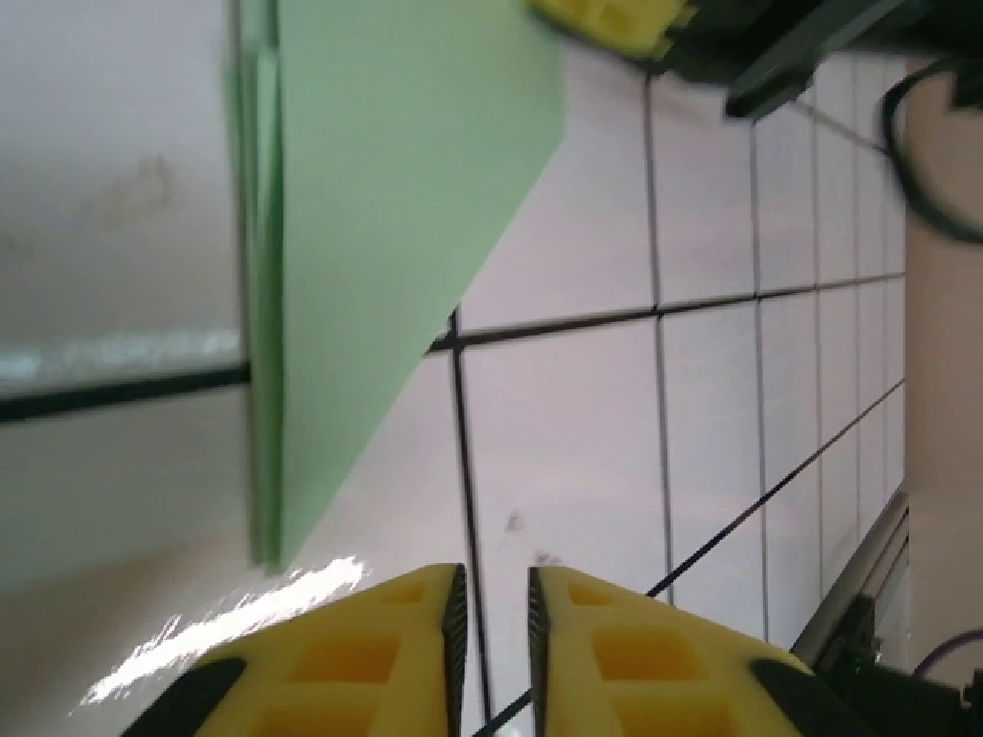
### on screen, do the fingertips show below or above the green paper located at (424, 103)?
In the photo, the fingertips are below the green paper located at (424, 103).

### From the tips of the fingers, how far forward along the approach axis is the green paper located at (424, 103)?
About 79 mm, forward only.

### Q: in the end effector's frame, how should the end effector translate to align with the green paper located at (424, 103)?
16 mm left and 66 mm up, roughly.

